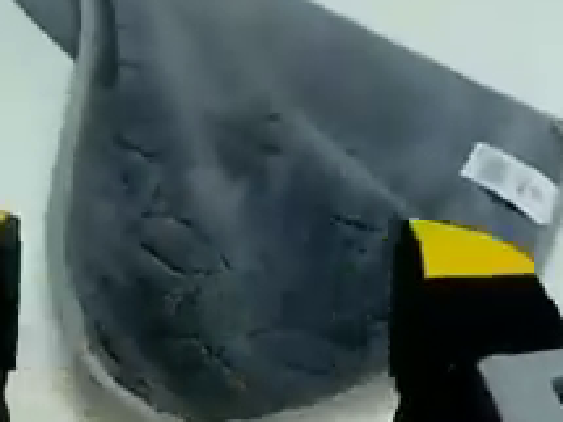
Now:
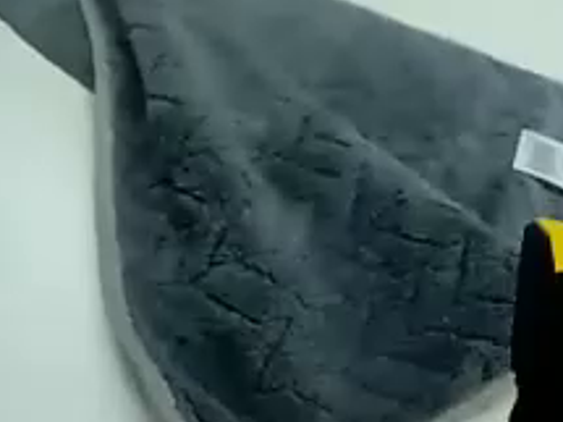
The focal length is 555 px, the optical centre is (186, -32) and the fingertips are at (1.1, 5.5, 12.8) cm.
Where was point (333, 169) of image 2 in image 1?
[277, 147]
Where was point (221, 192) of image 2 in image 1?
[168, 154]
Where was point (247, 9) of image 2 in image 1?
[233, 6]
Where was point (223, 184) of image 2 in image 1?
[171, 148]
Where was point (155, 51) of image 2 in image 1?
[135, 29]
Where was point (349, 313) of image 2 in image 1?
[268, 282]
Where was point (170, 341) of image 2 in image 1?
[95, 280]
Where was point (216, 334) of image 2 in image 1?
[138, 277]
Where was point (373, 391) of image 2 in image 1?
[275, 358]
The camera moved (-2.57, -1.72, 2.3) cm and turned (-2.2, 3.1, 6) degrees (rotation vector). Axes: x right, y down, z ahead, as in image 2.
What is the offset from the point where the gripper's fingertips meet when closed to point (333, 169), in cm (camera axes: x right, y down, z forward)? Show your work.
Match in image 1: (277, 147)
Lens distortion: too large to triangulate
Depth by eye ≈ 22.0 cm
Right of the camera ≈ 6.3 cm
Down from the camera ≈ 8.5 cm
From the fingertips = (right, down, depth) − fingertips = (6.3, 8.5, 22.0) − (1.1, 5.5, 12.8) = (5.2, 3.0, 9.2) cm
Between the fingers? no
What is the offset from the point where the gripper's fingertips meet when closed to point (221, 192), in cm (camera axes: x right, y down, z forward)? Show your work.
Match in image 1: (168, 154)
Lens distortion: noticeable, but triangulation still works here
Without the rotation = (168, 154) rotated by (2.2, -3.1, -6) degrees = (157, 133)
Disparity in x = 157 − 221 = -64 px
Pixels from centre = 157 − 186 = -29 px
Depth = (focal length × move right − pixels from centre × move ahead) / disparity = (555 × (-2.57) − (-29) × 2.3) / (-64) = (-1426.35 − (-66.7)) / (-64) = -1359.65 / (-64) = 21.2 cm
Right of the camera ≈ 1.4 cm
Down from the camera ≈ 9.1 cm
From the fingertips = (right, down, depth) − fingertips = (1.4, 9.1, 21.2) − (1.1, 5.5, 12.8) = (0.3, 3.6, 8.4) cm
Between the fingers? no
